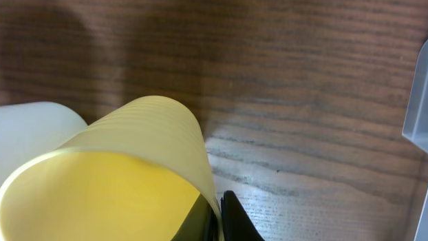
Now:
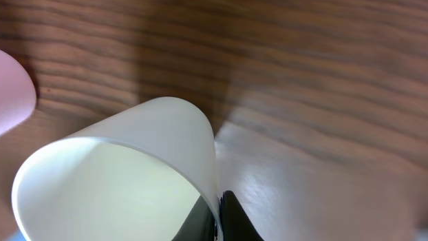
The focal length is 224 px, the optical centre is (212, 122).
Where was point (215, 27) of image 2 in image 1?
[157, 83]
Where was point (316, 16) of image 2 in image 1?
[245, 68]
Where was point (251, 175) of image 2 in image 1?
hidden
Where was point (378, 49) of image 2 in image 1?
[304, 92]
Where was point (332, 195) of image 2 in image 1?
[290, 225]
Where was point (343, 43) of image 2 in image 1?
[273, 88]
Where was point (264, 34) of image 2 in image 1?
[202, 85]
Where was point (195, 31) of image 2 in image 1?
[140, 87]
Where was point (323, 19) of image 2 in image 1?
[252, 69]
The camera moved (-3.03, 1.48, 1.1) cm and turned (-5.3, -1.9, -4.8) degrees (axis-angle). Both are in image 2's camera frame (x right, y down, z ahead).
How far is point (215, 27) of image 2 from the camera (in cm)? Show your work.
Match in image 1: (157, 83)
Lens distortion: small
With the camera's turn undone = (157, 83) rotated by (5.3, 1.9, 4.8) degrees = (168, 57)
Disparity in x = 168 − 215 = -47 px
Pixels from centre = 168 − 212 = -44 px
Depth = (focal length × move right − pixels from centre × move ahead) ÷ disparity = (224 × (-3.03) − (-44) × 1.1) ÷ (-47) = (-678.72 − (-48.4)) ÷ (-47) = -630.32 ÷ (-47) = 13.4 cm
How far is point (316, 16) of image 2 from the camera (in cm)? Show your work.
Match in image 1: (245, 68)
Lens distortion: small
With the camera's turn undone = (245, 68) rotated by (5.3, 1.9, 4.8) degrees = (259, 49)
Disparity in x = 259 − 316 = -57 px
Pixels from centre = 259 − 212 = 47 px
Depth = (focal length × move right − pixels from centre × move ahead) ÷ disparity = (224 × (-3.03) − 47 × 1.1) ÷ (-57) = (-678.72 − 51.7) ÷ (-57) = -730.42 ÷ (-57) = 12.8 cm
